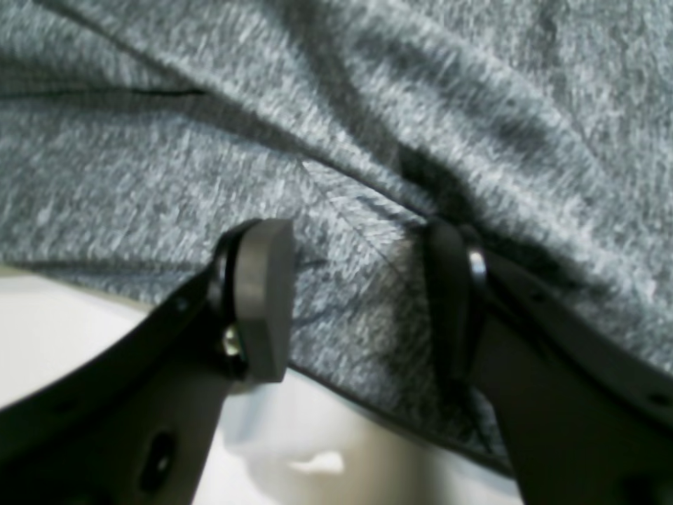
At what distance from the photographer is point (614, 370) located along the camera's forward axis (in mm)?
55

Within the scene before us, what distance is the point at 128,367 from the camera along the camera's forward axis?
0.209 feet

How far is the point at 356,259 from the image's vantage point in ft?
0.34

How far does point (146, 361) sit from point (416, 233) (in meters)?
0.07

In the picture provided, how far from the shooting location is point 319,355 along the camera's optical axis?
104mm

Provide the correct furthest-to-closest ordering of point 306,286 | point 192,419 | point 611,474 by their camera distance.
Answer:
1. point 306,286
2. point 192,419
3. point 611,474

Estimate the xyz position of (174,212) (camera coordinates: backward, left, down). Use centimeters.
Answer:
(-11.1, 4.5, -1.1)

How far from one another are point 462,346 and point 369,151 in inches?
2.25

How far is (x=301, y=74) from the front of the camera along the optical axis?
4.56 inches

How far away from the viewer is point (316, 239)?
10.5 cm

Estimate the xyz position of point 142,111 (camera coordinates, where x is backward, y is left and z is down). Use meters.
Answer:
(-0.119, 0.058, -0.043)

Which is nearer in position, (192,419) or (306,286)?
(192,419)

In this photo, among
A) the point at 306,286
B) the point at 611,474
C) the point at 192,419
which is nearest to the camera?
the point at 611,474

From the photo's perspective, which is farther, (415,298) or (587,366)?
(415,298)

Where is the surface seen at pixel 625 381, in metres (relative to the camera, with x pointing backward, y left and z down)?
(-0.053, -0.042, 0.019)

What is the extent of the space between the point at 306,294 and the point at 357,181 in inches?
1.36

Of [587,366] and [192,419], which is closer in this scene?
[587,366]

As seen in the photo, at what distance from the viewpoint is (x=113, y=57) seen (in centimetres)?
12.0

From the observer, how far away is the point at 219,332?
0.279 feet

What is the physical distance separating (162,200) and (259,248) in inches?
1.80

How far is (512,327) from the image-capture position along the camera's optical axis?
7.3 centimetres

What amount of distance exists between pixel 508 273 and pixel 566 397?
0.03 meters
